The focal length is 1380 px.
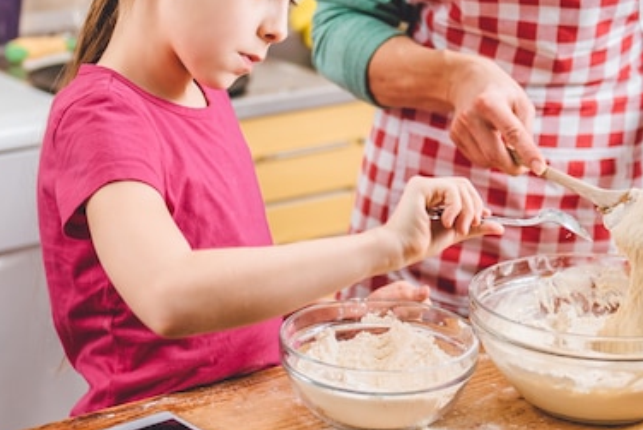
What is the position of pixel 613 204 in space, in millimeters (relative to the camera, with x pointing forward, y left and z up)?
(1342, -285, 10)

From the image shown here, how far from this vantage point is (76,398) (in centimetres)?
244

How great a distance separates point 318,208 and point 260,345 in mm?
1260

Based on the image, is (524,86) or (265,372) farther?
(524,86)

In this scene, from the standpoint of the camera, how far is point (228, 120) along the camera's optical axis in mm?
1547

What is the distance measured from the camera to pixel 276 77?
269 centimetres

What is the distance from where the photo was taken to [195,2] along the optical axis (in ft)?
4.39

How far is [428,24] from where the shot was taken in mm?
1747

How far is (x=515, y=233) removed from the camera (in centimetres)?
169

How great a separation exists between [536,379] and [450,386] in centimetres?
8

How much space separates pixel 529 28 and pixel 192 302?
0.68m

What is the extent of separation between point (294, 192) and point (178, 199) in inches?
50.7

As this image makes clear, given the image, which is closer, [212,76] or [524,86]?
[212,76]

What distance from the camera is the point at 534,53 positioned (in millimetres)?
1683

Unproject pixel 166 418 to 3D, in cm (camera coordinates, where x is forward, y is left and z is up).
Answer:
(124, 14, -18)

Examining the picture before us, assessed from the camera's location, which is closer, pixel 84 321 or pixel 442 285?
pixel 84 321

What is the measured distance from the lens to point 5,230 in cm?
229

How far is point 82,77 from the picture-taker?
1368 mm

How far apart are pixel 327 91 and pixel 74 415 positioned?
4.36 feet

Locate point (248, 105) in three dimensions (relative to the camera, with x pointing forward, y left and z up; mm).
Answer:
(2526, 133, 201)

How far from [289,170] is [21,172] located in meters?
0.57
